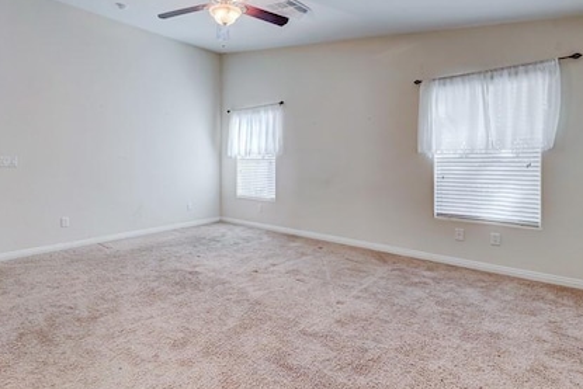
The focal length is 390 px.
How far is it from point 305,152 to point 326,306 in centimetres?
285

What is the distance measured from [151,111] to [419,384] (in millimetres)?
4660

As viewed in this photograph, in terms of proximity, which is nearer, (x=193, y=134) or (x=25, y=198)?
(x=25, y=198)

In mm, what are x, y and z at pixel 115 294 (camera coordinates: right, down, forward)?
(-1509, 844, 3292)

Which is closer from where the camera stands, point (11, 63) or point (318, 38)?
point (11, 63)

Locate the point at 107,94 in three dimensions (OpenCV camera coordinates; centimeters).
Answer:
(-242, -131, 481)

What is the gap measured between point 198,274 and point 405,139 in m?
2.86

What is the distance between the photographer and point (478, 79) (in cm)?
435

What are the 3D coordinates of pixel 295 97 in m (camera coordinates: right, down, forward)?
(0.04, -1.43, 5.69)

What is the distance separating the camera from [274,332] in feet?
9.14

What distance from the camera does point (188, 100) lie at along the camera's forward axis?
5.97 metres

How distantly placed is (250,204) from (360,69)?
2673 mm

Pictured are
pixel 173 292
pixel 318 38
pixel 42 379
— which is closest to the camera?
pixel 42 379

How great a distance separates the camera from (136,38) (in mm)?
5034

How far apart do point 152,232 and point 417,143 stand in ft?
12.3

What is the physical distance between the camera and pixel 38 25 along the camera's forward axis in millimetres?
3980

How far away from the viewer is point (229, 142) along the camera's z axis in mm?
6422

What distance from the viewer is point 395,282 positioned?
13.0 feet

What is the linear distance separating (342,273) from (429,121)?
6.51ft

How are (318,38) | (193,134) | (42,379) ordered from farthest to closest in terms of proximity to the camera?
(193,134) → (318,38) → (42,379)

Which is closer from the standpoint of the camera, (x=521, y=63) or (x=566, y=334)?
(x=566, y=334)

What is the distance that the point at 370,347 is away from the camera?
105 inches

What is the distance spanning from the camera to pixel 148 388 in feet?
6.79
